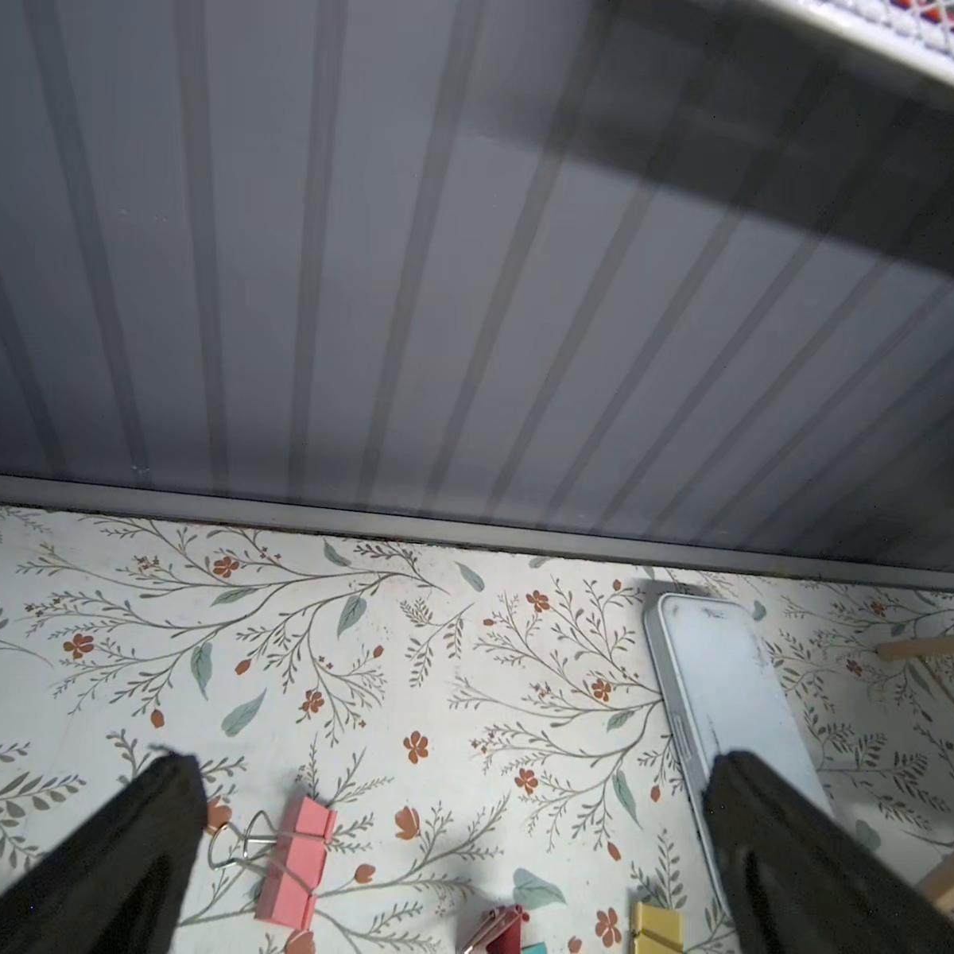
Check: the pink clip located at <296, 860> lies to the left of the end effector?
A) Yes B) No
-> A
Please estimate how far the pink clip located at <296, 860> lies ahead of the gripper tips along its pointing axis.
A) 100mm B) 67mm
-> A
